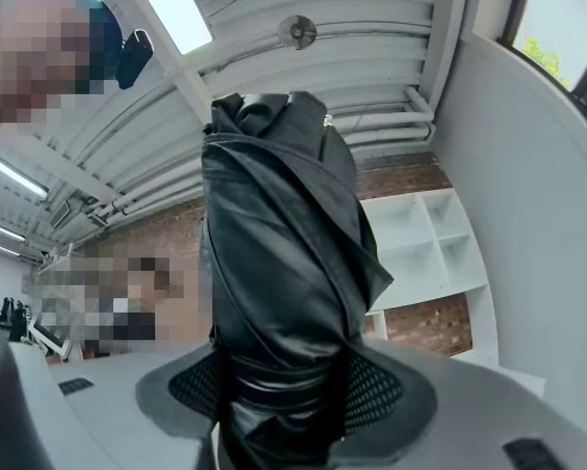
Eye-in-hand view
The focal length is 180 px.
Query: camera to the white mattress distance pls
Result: I can't see the white mattress here.
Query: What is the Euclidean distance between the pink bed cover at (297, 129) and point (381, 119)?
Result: There isn't a pink bed cover in this view.
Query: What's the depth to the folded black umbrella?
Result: 77 mm
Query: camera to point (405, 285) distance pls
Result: 1052 mm
